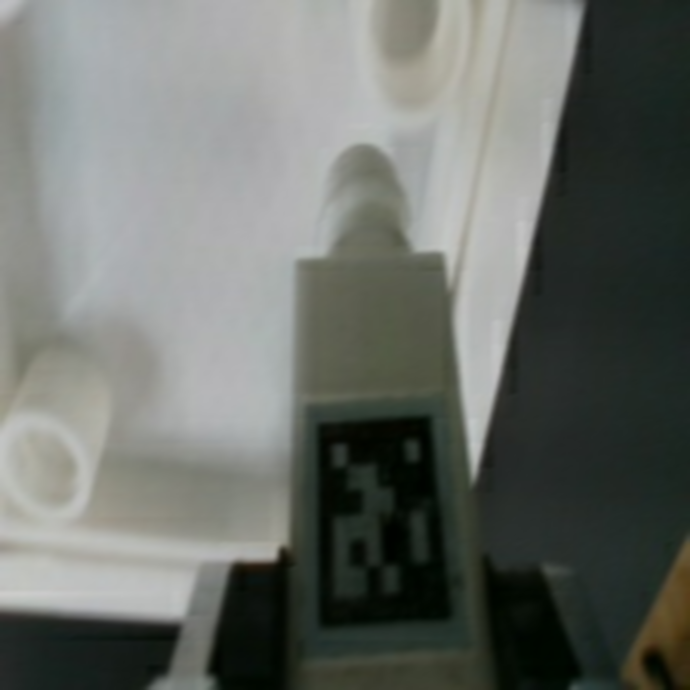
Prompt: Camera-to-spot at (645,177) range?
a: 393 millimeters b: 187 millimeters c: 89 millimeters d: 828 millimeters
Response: b: 187 millimeters

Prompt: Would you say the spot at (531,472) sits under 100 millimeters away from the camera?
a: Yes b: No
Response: b: No

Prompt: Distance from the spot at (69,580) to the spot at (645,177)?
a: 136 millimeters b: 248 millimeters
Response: b: 248 millimeters

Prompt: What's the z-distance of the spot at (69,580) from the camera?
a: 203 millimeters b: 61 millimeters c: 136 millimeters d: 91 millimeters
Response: a: 203 millimeters

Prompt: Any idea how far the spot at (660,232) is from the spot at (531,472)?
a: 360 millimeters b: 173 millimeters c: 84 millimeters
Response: c: 84 millimeters

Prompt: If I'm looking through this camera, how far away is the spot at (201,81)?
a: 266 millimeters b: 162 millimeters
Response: b: 162 millimeters

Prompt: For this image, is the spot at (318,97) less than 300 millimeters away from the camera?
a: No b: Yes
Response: b: Yes

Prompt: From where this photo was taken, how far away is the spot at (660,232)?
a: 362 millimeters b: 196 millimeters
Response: b: 196 millimeters

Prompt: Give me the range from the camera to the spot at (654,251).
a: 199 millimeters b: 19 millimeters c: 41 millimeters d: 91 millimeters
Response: a: 199 millimeters

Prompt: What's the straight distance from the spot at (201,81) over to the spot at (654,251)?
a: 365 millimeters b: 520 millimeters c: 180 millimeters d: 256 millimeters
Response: c: 180 millimeters

